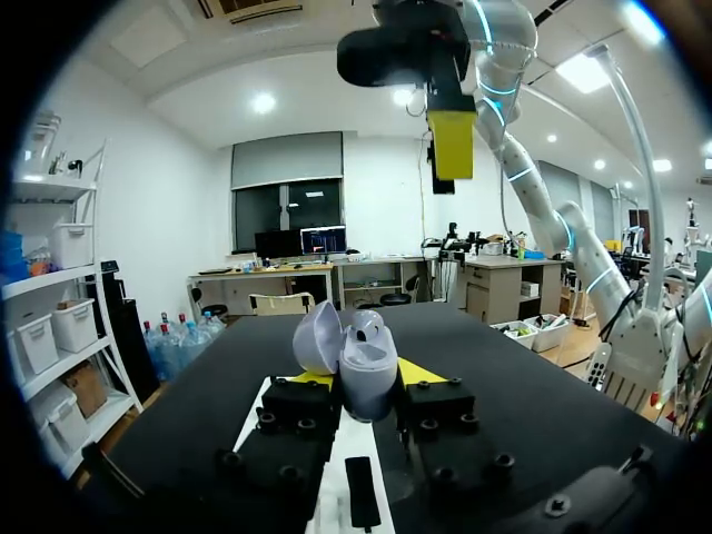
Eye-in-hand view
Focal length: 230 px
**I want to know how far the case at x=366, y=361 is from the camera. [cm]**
9.4 centimetres or so.

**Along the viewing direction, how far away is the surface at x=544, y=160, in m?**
2.977 metres or so.

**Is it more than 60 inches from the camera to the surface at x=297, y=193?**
Yes.

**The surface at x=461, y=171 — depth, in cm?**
That's 11.6 centimetres.

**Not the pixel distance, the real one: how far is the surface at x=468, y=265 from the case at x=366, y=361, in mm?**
Somewhere around 2090 millimetres.

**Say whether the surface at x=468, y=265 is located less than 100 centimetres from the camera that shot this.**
No.

